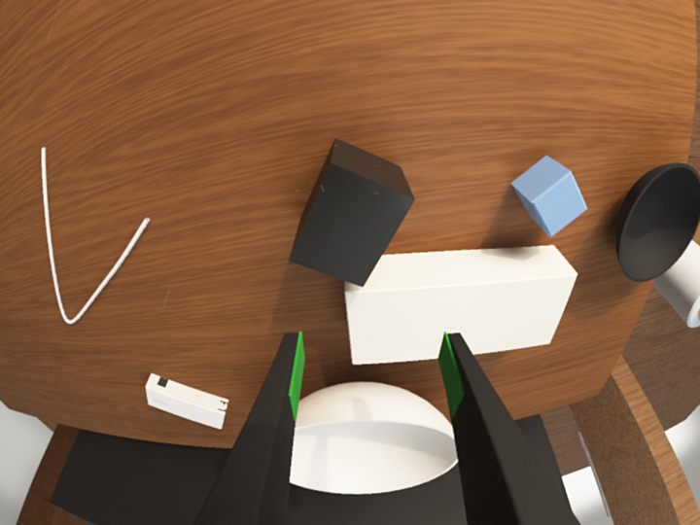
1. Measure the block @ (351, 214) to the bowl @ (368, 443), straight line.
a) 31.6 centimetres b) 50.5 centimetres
a)
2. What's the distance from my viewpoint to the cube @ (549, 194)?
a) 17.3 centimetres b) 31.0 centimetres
a)
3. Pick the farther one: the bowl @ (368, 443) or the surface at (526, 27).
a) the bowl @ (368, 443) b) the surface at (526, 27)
a)
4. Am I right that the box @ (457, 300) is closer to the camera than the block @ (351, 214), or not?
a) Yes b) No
b)
